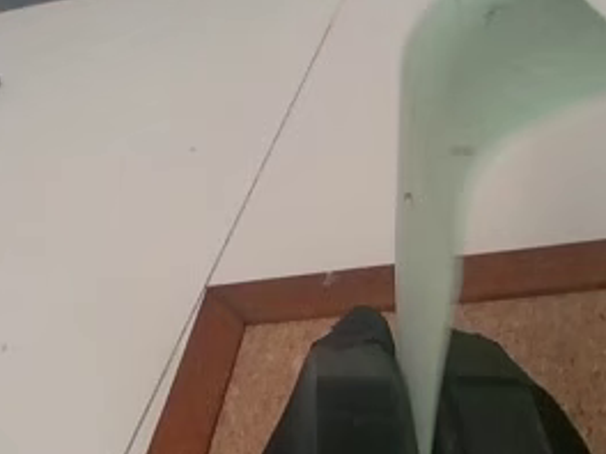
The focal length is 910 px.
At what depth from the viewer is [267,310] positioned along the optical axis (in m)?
0.27

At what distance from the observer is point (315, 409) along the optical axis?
0.07 metres

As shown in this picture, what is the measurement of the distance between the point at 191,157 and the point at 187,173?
0.01m

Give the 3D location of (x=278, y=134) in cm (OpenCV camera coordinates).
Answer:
(-1.0, -3.9, 38.5)

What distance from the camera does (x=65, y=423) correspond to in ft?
0.93

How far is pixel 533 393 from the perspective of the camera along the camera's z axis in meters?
0.07

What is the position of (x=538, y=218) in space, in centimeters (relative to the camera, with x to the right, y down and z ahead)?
(7.4, -0.2, 28.4)

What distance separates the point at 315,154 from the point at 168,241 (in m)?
0.07

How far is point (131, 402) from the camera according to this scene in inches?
11.06

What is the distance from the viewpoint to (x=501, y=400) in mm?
71

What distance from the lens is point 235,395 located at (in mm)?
253

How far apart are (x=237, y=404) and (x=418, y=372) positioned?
0.18 metres

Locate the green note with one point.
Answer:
[490, 85]

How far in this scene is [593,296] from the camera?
0.24 metres
